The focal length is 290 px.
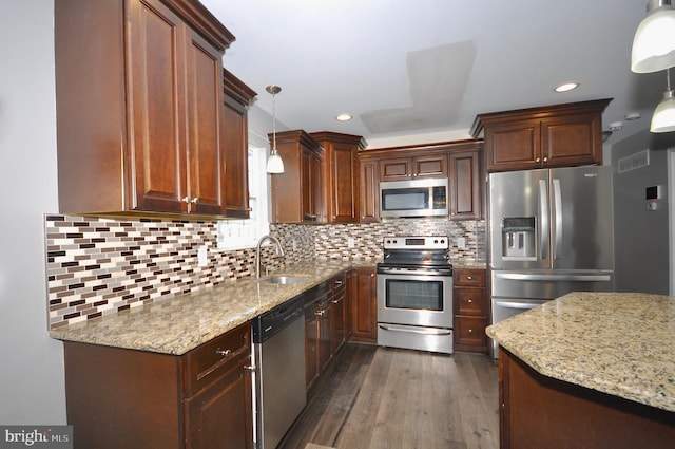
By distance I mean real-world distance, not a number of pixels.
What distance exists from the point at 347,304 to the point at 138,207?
2.45 m

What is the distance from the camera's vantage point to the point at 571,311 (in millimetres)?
1324

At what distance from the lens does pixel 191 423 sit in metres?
1.09

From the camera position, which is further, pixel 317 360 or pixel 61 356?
pixel 317 360

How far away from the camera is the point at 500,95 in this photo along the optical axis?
250 cm

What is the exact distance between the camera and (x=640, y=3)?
1463mm

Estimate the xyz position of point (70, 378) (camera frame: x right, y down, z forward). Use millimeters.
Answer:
(-1139, 656, 1215)

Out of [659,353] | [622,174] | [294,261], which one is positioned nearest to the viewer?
[659,353]

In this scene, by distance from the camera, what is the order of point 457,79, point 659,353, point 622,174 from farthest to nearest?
1. point 622,174
2. point 457,79
3. point 659,353

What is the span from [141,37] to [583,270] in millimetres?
3613

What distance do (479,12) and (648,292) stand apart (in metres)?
4.23

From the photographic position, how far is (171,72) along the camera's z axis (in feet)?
4.29

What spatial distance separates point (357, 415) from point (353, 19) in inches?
99.9

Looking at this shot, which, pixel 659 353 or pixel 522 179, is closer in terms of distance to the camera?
pixel 659 353

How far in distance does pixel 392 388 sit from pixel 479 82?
102 inches

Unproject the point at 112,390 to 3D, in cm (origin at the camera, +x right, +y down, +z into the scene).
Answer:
(-90, 67, 115)

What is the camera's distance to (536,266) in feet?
8.87

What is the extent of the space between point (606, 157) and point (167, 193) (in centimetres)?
569

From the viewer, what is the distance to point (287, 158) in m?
2.92

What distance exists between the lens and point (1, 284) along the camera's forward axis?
109cm

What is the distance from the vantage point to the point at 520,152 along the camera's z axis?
2.82 m

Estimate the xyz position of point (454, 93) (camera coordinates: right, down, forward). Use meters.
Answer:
(1.00, -1.12, 2.45)
